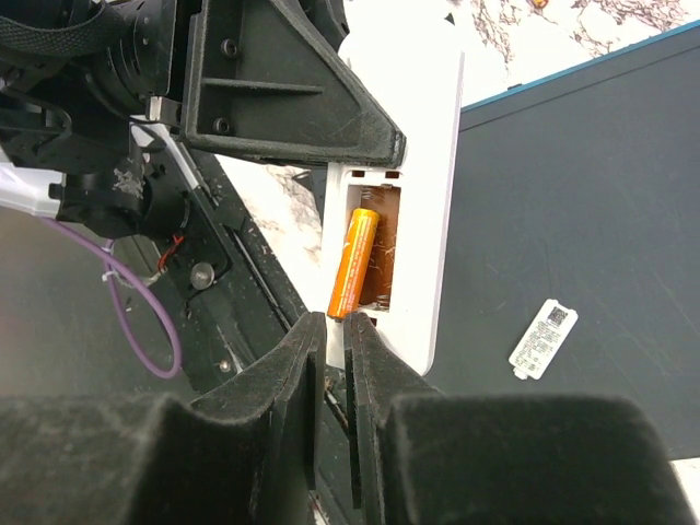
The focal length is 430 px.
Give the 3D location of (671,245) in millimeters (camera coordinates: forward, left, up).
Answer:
(295, -221, 13)

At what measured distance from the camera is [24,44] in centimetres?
18.3

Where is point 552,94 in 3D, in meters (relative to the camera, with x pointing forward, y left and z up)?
(0.335, -0.158, 0.134)

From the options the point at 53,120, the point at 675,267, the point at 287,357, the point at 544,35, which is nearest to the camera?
the point at 287,357

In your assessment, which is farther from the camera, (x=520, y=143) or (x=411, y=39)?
(x=520, y=143)

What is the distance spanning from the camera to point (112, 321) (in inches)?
19.95

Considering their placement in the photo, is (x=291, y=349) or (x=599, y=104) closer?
(x=291, y=349)

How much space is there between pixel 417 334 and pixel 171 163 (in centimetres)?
44.7

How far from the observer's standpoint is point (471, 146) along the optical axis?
352 mm

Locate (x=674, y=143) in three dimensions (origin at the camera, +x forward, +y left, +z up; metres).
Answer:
(0.303, -0.230, 0.086)

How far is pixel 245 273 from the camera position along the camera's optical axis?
458 mm

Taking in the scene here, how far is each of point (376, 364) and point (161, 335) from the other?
1.469 ft

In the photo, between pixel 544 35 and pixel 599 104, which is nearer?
pixel 599 104

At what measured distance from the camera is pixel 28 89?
0.727 feet

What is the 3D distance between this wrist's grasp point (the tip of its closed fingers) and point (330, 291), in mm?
18

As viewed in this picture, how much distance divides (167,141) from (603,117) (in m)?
0.46

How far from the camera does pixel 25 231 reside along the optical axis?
1.908 feet

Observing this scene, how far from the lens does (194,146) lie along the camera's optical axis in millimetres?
172

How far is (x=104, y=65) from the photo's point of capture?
217 mm

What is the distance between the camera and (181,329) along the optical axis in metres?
0.47

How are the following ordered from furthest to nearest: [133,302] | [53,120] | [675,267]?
[133,302] > [675,267] > [53,120]

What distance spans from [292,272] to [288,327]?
0.183 feet

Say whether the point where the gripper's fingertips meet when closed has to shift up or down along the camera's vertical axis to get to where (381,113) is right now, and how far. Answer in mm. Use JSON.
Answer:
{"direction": "up", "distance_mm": 71}

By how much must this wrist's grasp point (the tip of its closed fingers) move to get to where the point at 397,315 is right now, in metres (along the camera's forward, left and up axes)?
(0.005, -0.022, 0.001)

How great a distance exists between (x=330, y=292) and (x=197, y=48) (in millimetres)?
107

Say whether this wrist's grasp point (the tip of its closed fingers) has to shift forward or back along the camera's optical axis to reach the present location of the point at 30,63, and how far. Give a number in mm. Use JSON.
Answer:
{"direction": "forward", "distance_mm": 51}

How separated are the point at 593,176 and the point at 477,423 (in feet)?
1.12
